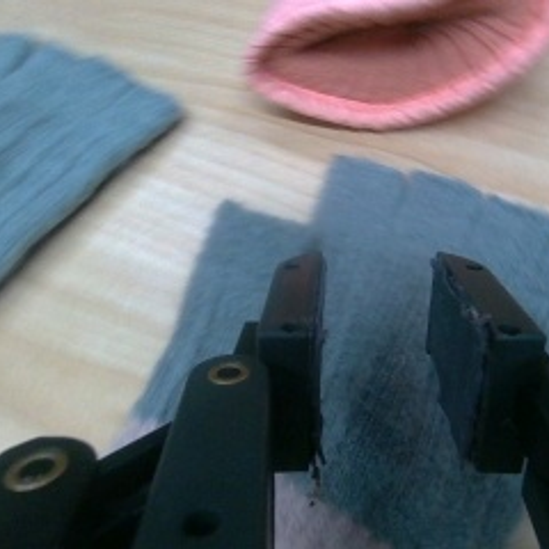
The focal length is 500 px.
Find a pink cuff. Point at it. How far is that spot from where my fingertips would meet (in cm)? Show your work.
Where the fingertips would meet: pixel (367, 303), depth: about 11.2 cm
Pink cuff: pixel (367, 62), depth: about 16.4 cm
Ahead = object depth - fingertip depth = 16.4 - 11.2 = 5.2 cm
Right of the fingertips: about 0.4 cm
Down from the fingertips: about -7.6 cm
Distance = sqrt(ahead^2 + right^2 + down^2) = sqrt(5.2^2 + 0.4^2 + (-7.6)^2) = 9.2 cm
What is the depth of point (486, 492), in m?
0.094
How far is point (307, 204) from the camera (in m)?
0.164
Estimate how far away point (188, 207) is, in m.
0.166
